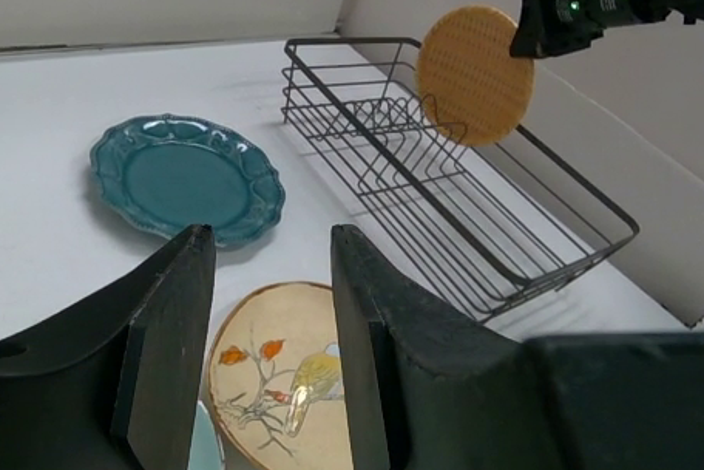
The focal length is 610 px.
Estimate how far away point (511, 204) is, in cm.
83.8
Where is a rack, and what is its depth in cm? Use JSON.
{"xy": [499, 224], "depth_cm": 78.9}
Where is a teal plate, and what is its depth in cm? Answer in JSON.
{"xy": [170, 173], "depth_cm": 64.5}
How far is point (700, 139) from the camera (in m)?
0.749
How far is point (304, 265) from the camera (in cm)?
61.4
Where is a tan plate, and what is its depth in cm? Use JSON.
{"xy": [274, 374], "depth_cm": 49.6}
